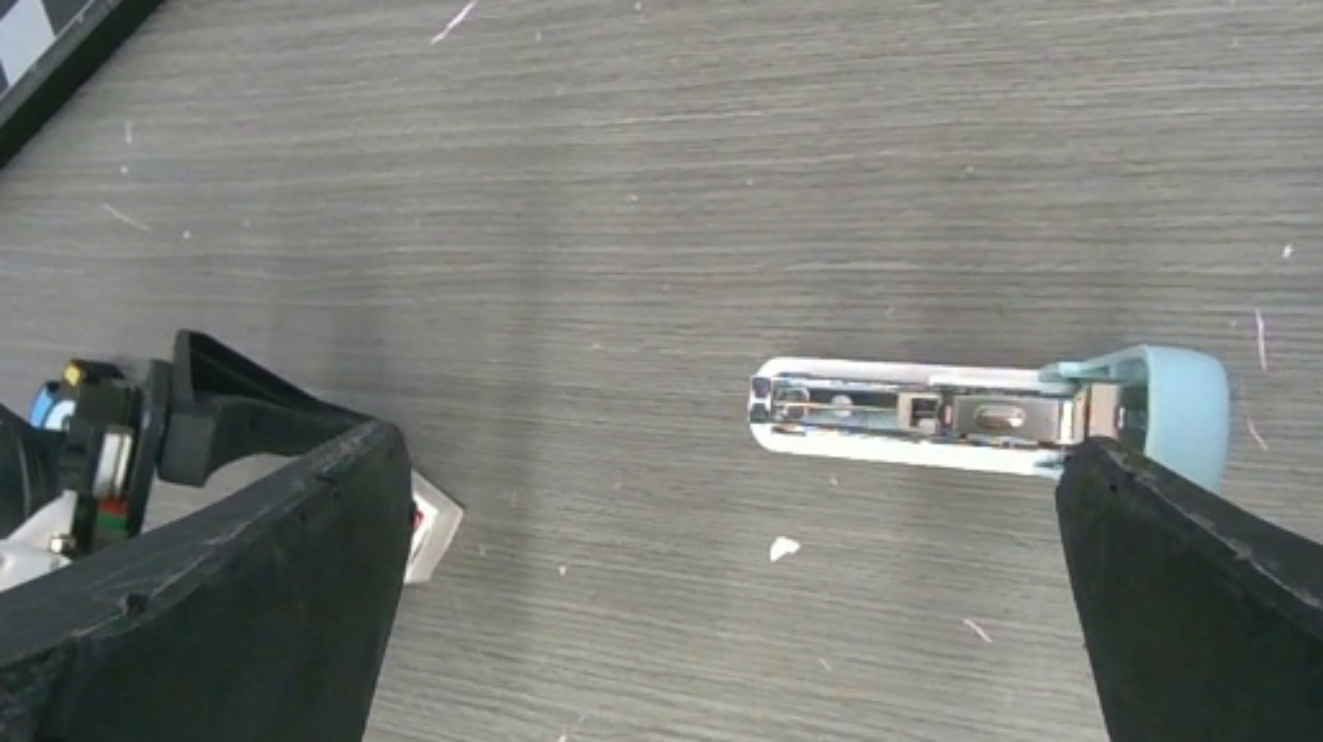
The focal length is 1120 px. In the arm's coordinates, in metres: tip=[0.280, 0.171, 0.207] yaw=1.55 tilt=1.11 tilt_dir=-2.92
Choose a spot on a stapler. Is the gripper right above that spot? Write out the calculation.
Stapler: pixel (964, 409)
Where the gripper would land: (1025, 499)
Gap right in the picture ≈ -0.010 m
Gap up in the picture ≈ 0.023 m
Picture right, in the arm's axes = (cos(yaw), sin(yaw)) = (cos(1.55), sin(1.55)) = (0.021, 1.000)
Picture up, in the arm's axes = (-sin(yaw), cos(yaw)) = (-1.000, 0.021)
Move = gap right × picture right + gap up × picture up = -0.010 × (0.021, 1.000) + 0.023 × (-1.000, 0.021) = (-0.023, -0.010) m
Target = tip + move = (0.280, 0.171) + (-0.023, -0.010) = (0.257, 0.161) m
Distance to move = √((-0.023)² + (-0.010)²) = 0.025 m
Lined up (within 0.02 m)? 0.025 ≥ 0.02, so no
